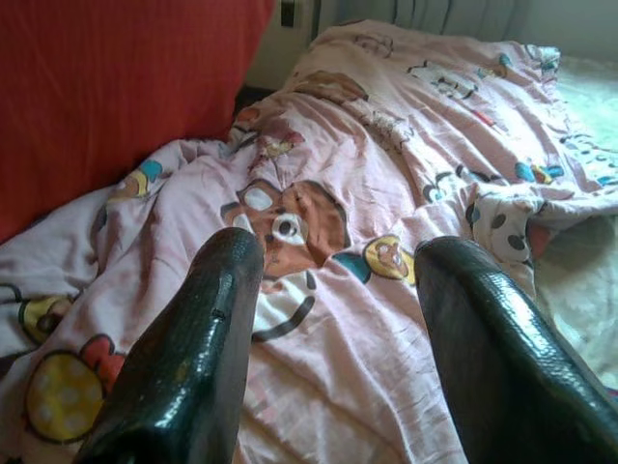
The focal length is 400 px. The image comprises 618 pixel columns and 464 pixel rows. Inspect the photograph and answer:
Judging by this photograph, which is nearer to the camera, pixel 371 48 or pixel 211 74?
pixel 211 74

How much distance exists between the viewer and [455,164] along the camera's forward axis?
70.4 centimetres

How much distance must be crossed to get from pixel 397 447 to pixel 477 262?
1.003 feet

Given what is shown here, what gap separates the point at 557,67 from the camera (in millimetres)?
1196

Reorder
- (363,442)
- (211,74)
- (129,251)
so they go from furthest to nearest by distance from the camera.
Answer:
(211,74)
(129,251)
(363,442)

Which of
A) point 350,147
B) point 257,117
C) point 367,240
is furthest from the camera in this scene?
point 257,117

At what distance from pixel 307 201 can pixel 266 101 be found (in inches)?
17.79

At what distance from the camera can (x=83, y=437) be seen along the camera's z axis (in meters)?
0.301

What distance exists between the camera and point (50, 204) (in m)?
0.409

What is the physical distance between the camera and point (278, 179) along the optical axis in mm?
612

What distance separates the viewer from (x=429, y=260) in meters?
0.094

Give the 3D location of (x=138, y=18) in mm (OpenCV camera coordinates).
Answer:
(-152, -193, 350)

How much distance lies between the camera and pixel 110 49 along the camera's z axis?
0.342m

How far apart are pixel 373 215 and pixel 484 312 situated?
505mm

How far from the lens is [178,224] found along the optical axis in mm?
434

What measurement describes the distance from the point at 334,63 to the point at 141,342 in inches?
41.37

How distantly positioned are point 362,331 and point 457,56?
3.396 ft

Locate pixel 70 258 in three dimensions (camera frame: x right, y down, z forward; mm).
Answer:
(-236, 27, 386)

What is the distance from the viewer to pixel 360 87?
0.897 m

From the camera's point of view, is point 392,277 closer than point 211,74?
Yes

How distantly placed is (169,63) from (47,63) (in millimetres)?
165

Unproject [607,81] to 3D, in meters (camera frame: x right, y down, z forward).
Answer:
(0.905, -0.450, 1.141)

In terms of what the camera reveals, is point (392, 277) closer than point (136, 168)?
Yes
